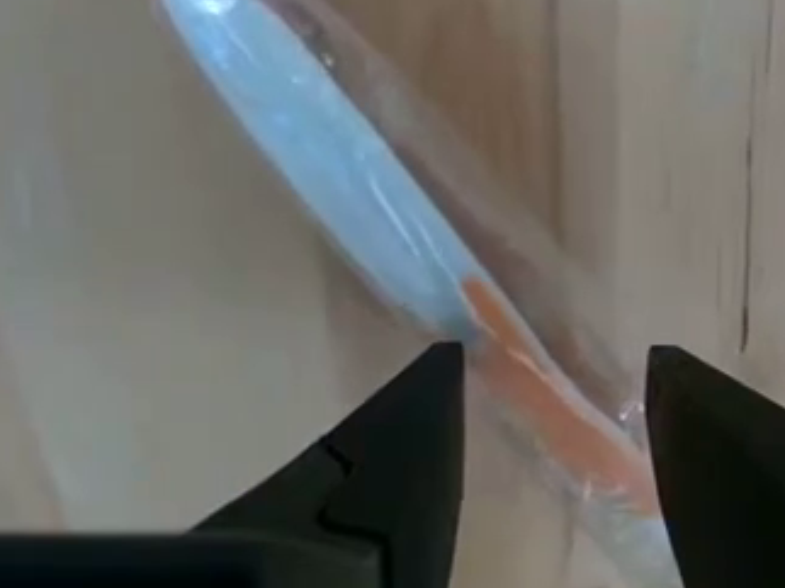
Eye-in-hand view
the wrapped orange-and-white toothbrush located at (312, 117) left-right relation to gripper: left
